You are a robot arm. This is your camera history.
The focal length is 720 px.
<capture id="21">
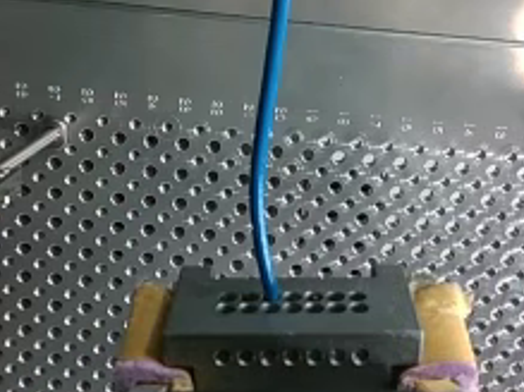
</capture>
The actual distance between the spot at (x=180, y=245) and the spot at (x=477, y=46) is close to 226 millimetres.
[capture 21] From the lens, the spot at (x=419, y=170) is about 459 millimetres away.
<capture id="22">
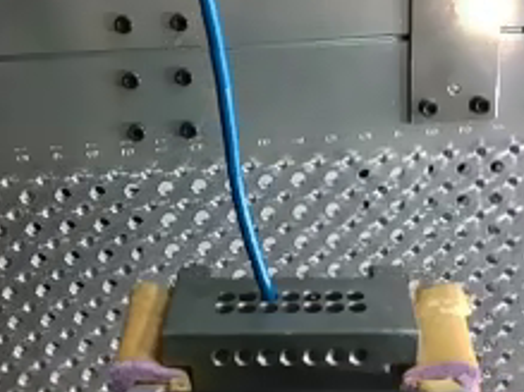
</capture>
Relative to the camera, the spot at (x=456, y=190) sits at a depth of 434 millimetres.
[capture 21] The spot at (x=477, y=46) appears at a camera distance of 435 millimetres.
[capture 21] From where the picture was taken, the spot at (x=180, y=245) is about 478 millimetres away.
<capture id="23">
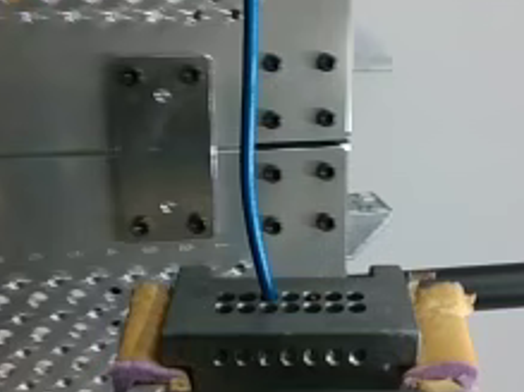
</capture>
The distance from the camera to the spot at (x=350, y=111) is 395 millimetres.
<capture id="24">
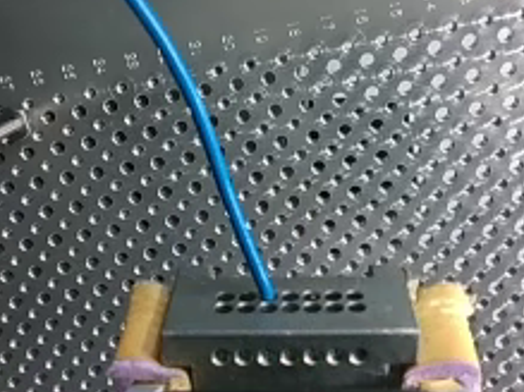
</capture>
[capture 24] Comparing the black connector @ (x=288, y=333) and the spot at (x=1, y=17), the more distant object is the spot at (x=1, y=17).
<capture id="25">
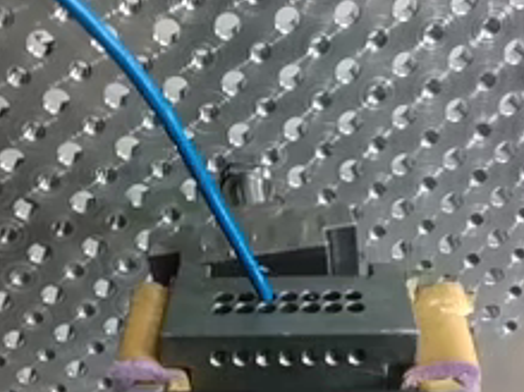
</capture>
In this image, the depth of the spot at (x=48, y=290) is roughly 291 millimetres.
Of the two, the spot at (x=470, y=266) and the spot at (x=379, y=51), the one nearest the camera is the spot at (x=379, y=51).
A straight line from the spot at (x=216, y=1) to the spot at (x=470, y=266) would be 153 millimetres long.
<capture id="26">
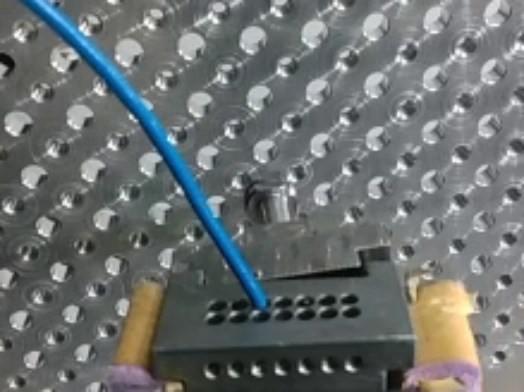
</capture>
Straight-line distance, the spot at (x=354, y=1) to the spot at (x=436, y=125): 54 millimetres.
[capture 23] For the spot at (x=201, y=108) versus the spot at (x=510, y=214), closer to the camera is the spot at (x=201, y=108).
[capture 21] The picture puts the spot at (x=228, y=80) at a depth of 446 millimetres.
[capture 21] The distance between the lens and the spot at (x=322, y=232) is 473 millimetres.
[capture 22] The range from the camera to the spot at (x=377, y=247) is 444 millimetres.
